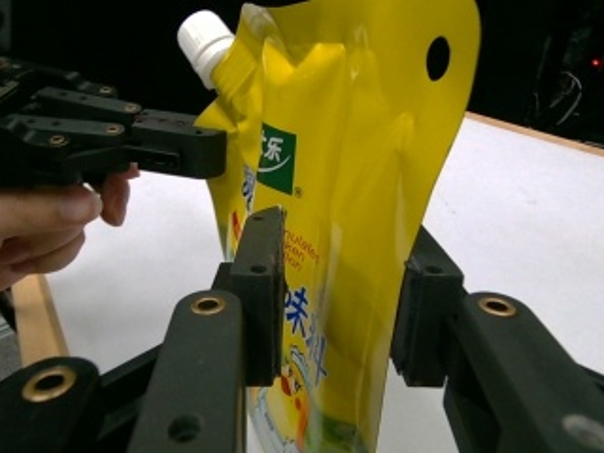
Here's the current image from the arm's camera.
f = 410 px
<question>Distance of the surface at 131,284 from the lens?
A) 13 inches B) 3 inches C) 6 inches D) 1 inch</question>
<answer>A</answer>
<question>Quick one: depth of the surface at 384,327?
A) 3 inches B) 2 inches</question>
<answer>A</answer>
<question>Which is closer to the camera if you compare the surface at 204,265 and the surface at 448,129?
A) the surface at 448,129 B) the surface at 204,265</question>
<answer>A</answer>
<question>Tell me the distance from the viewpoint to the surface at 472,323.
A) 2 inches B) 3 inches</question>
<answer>B</answer>
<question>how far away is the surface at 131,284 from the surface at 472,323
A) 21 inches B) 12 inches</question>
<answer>B</answer>
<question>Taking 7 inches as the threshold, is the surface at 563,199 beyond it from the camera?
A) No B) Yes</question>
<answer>B</answer>
